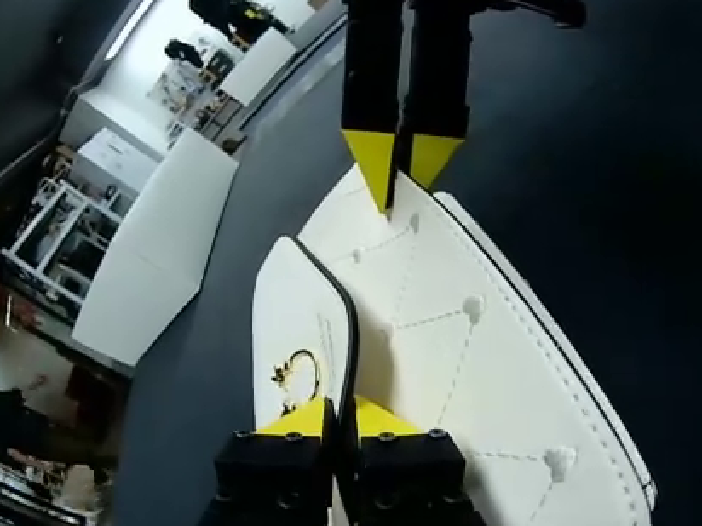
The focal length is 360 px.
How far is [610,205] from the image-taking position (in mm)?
138

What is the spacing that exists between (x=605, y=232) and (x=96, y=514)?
153.29 inches

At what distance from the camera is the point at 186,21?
403.4cm

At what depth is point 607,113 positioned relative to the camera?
15.9 cm

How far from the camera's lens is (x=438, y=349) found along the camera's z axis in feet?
0.354

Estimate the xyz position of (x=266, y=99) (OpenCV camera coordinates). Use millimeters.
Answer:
(-286, -568, 1134)

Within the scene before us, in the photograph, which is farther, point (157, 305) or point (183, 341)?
point (157, 305)

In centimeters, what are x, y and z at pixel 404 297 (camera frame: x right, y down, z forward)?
(2.0, 1.2, 13.1)

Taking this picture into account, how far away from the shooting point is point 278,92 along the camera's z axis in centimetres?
110.1

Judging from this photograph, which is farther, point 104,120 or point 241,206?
point 104,120

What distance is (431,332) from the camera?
113 mm

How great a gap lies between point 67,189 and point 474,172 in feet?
14.879

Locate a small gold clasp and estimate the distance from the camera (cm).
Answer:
(297, 371), 14.7 cm

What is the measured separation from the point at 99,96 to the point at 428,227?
5.886 meters

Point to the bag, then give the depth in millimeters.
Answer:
(476, 365), 95 millimeters

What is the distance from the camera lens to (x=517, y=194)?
18.5 cm

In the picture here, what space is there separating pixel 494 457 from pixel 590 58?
0.261 m

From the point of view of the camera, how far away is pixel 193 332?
0.435m

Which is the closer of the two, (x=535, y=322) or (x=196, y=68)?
(x=535, y=322)
